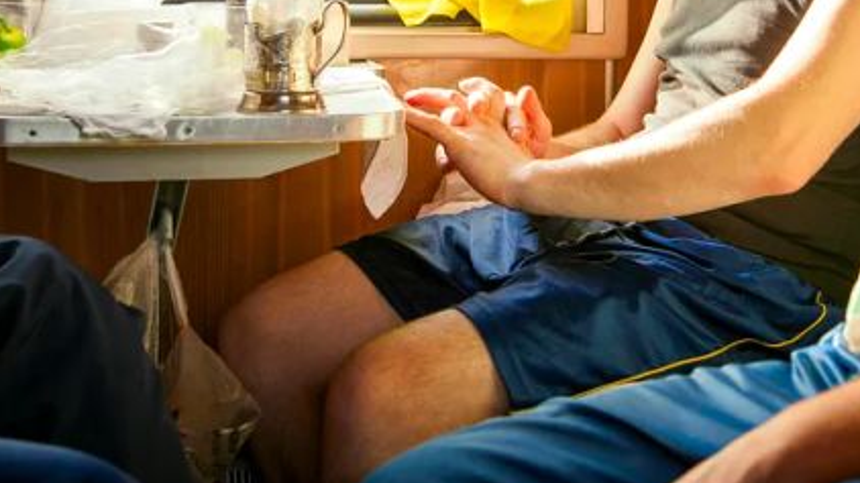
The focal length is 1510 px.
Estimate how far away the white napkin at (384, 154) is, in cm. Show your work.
Opposite edges: (330, 67), (388, 211)
Physical size ≈ 21.1 cm
Size in pixels = √((388 − 330)² + (211 − 67)²) = 155 px
Distance from the camera = focal length × physical size ÷ size in pixels = 1510 × 21.1 ÷ 155 = 205.6 cm
